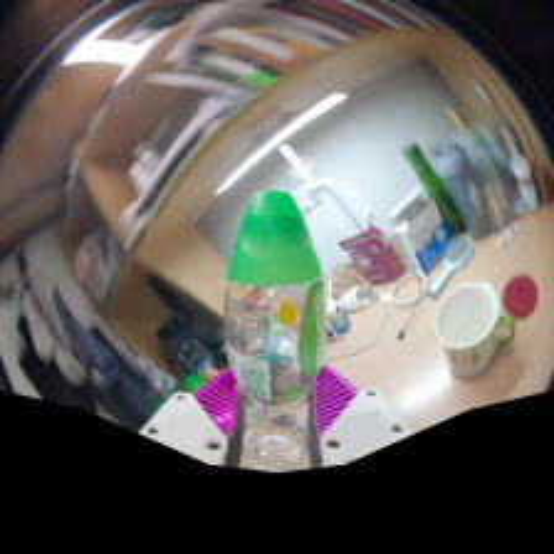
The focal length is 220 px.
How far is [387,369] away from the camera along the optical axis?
0.308 metres

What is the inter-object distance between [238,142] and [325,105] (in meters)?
0.167

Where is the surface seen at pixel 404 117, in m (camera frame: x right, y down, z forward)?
(0.403, -0.502, 0.444)

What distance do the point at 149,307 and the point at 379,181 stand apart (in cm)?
92.8

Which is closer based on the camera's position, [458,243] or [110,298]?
[458,243]

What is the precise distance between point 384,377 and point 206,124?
431 mm

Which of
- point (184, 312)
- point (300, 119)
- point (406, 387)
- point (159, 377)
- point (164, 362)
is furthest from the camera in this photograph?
point (184, 312)

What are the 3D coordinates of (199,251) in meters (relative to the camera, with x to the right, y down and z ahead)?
(-0.220, -0.070, 0.582)

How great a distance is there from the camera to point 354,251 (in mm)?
486

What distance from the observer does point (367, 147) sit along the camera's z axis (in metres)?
0.527

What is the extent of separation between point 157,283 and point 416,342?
0.931m

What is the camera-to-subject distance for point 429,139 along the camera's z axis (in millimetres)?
452

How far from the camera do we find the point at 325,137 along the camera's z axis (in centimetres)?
54.4

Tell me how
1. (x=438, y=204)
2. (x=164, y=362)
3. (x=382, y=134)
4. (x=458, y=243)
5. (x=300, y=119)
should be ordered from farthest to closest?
(x=164, y=362) > (x=382, y=134) > (x=438, y=204) > (x=458, y=243) > (x=300, y=119)

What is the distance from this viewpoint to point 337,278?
0.598 meters

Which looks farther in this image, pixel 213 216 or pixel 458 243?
pixel 213 216

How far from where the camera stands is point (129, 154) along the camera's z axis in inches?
19.22

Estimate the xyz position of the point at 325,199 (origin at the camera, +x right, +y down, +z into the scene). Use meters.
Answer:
(0.147, -0.234, 0.622)

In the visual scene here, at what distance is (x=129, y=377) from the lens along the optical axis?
1.600 feet

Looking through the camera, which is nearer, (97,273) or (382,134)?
(97,273)

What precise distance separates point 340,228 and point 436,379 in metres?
0.527

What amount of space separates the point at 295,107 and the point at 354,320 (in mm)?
476

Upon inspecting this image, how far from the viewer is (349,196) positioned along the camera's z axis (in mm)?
602
